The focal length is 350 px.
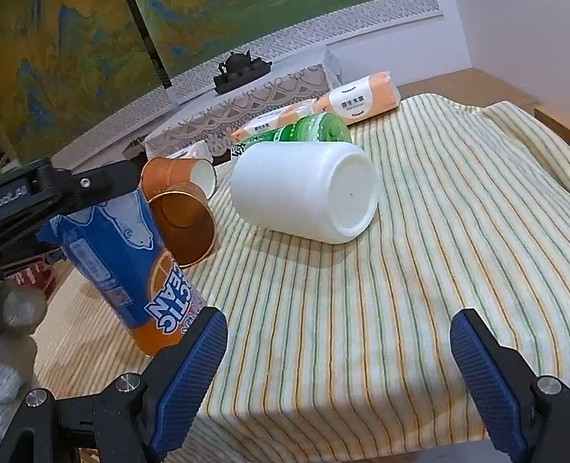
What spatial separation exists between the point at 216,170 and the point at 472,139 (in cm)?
37.6

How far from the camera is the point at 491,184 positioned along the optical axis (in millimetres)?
234

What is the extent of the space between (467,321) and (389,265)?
0.381 ft

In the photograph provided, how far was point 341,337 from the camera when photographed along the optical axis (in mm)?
188

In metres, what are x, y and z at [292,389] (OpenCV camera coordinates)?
(0.002, 0.084, 0.173)

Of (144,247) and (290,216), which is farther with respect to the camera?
(290,216)

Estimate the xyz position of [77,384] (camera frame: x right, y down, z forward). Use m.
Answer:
(-0.183, 0.130, 0.244)

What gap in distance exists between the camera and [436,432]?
6.05 inches

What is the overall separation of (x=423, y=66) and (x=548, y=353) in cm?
180.7

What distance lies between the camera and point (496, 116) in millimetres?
345

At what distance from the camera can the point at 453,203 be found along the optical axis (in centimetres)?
23.5

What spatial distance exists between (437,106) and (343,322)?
0.328m

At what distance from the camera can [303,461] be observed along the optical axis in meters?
0.196

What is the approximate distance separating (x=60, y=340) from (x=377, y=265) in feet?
1.103

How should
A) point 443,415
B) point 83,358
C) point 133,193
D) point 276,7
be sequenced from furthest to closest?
1. point 276,7
2. point 83,358
3. point 133,193
4. point 443,415

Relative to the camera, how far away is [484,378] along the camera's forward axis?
0.257ft

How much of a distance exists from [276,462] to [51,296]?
0.486 m

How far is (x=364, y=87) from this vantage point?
40.8 cm

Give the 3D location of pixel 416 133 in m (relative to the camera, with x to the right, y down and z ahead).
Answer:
(0.139, -0.105, 0.347)

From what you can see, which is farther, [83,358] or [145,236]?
[83,358]

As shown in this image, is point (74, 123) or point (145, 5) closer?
point (145, 5)

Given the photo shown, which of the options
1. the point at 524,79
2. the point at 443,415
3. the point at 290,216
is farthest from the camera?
the point at 524,79

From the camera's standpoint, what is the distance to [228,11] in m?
1.518
